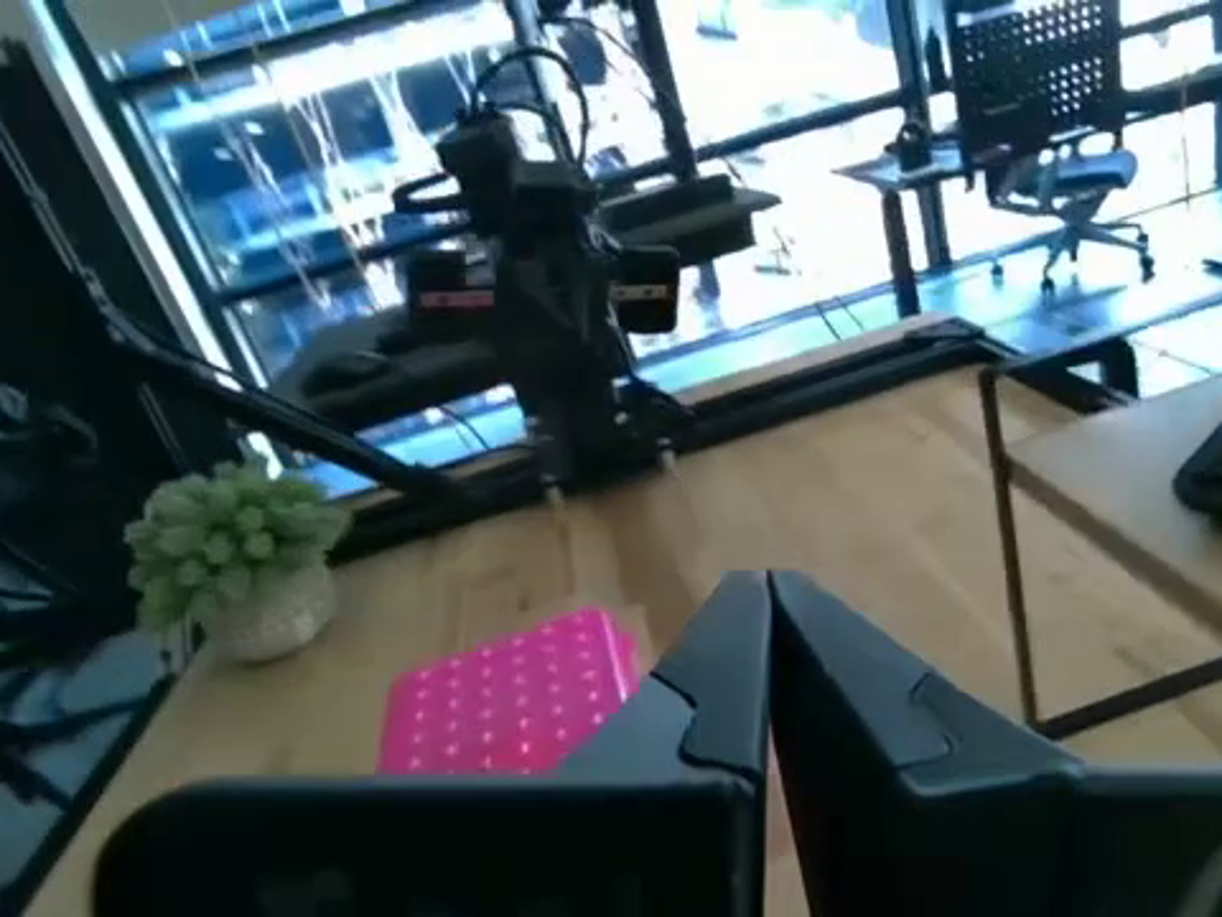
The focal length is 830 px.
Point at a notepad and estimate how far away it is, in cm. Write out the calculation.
Pixel: (490, 711)
Endpoints: (381, 755), (635, 664)
Size in the image = √((635 − 381)² + (755 − 664)²) = 270 px
Real size ≈ 12.6 cm
Distance = focal length × real size / size in the image = 830 × 12.6 / 270 = 38.7 cm
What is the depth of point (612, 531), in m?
0.675
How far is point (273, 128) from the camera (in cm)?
333.2
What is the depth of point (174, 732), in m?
0.560
